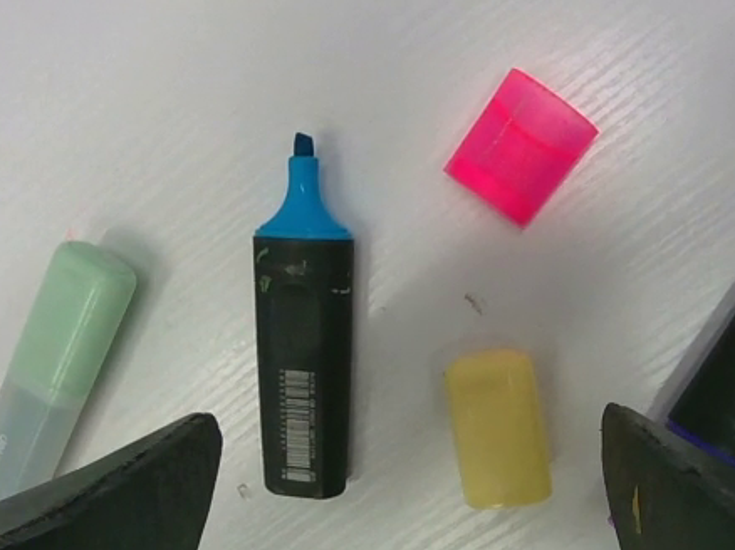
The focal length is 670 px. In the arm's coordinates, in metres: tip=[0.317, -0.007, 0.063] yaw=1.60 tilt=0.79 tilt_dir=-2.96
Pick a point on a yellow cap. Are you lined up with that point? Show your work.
Yellow cap: pixel (497, 420)
Going straight down, the gripper lands at: (435, 393)
Offset right in the picture ≈ 0.018 m
Offset up in the picture ≈ -0.004 m
Picture right, in the arm's axes = (cos(yaw), sin(yaw)) = (cos(1.60), sin(1.60)) = (-0.029, 1.000)
Picture up, in the arm's axes = (-sin(yaw), cos(yaw)) = (-1.000, -0.029)
Move = offset right × picture right + offset up × picture up = 0.018 × (-0.029, 1.000) + (-0.004) × (-1.000, -0.029) = (0.003, 0.018) m
Target = tip + move = (0.317, -0.007) + (0.003, 0.018) = (0.320, 0.011) m
Distance to move = √(0.003² + 0.018²) = 0.018 m
Lined up (within 0.02 m)? 0.018 < 0.02, so yes
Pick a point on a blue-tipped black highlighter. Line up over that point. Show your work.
Blue-tipped black highlighter: pixel (302, 247)
Going straight down, the gripper lands at: (435, 393)
Offset right in the picture ≈ -0.032 m
Offset up in the picture ≈ 0.042 m
Picture right, in the arm's axes = (cos(yaw), sin(yaw)) = (cos(1.60), sin(1.60)) = (-0.029, 1.000)
Picture up, in the arm's axes = (-sin(yaw), cos(yaw)) = (-1.000, -0.029)
Move = offset right × picture right + offset up × picture up = -0.032 × (-0.029, 1.000) + 0.042 × (-1.000, -0.029) = (-0.041, -0.033) m
Target = tip + move = (0.317, -0.007) + (-0.041, -0.033) = (0.276, -0.040) m
Distance to move = √((-0.041)² + (-0.033)²) = 0.053 m
Lined up to begin with (within 0.02 m)? 0.053 ≥ 0.02, so no
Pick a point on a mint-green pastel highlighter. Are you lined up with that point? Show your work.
Mint-green pastel highlighter: pixel (86, 292)
Going straight down, the gripper lands at: (435, 393)
Offset right in the picture ≈ -0.093 m
Offset up in the picture ≈ 0.031 m
Picture right, in the arm's axes = (cos(yaw), sin(yaw)) = (cos(1.60), sin(1.60)) = (-0.029, 1.000)
Picture up, in the arm's axes = (-sin(yaw), cos(yaw)) = (-1.000, -0.029)
Move = offset right × picture right + offset up × picture up = -0.093 × (-0.029, 1.000) + 0.031 × (-1.000, -0.029) = (-0.028, -0.094) m
Target = tip + move = (0.317, -0.007) + (-0.028, -0.094) = (0.289, -0.101) m
Distance to move = √((-0.028)² + (-0.094)²) = 0.098 m
Lined up (within 0.02 m)? 0.098 ≥ 0.02, so no
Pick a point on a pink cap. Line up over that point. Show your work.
Pink cap: pixel (526, 141)
Going straight down, the gripper lands at: (435, 393)
Offset right in the picture ≈ 0.026 m
Offset up in the picture ≈ 0.066 m
Picture right, in the arm's axes = (cos(yaw), sin(yaw)) = (cos(1.60), sin(1.60)) = (-0.029, 1.000)
Picture up, in the arm's axes = (-sin(yaw), cos(yaw)) = (-1.000, -0.029)
Move = offset right × picture right + offset up × picture up = 0.026 × (-0.029, 1.000) + 0.066 × (-1.000, -0.029) = (-0.067, 0.024) m
Target = tip + move = (0.317, -0.007) + (-0.067, 0.024) = (0.250, 0.017) m
Distance to move = √((-0.067)² + 0.024²) = 0.071 m
Lined up to begin with (within 0.02 m)? 0.071 ≥ 0.02, so no
